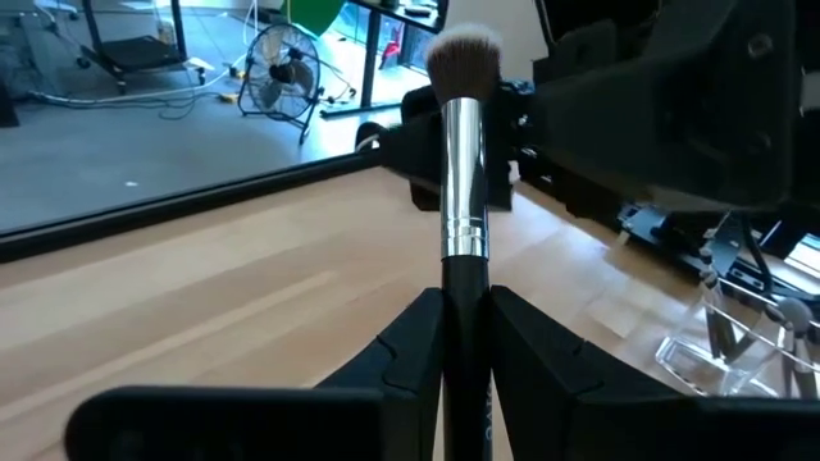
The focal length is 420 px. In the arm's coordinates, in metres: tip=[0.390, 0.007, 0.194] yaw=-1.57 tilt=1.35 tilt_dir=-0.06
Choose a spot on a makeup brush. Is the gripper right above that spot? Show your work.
Makeup brush: pixel (463, 179)
Going straight down, the gripper lands at: (452, 307)
Gap right in the image ≈ -0.006 m, ignoring height (the point only appears right of the landing spot because of the viewpoint)
Gap up in the image ≈ 0.011 m
Image right, in the arm's axes = (cos(yaw), sin(yaw)) = (cos(-1.57), sin(-1.57)) = (0.001, -1.000)
Image up, in the arm's axes = (-sin(yaw), cos(yaw)) = (1.000, 0.001)
Move = gap right * image right + gap up * image up = -0.006 * (0.001, -1.000) + 0.011 * (1.000, 0.001) = (0.011, 0.006) m
New position = tip + move = (0.390, 0.007) + (0.011, 0.006) = (0.401, 0.013) m
Distance to move = sqrt(0.011^2 + 0.006^2) = 0.013 m
Lined up (within 0.02 m)? 0.013 < 0.02, so yes
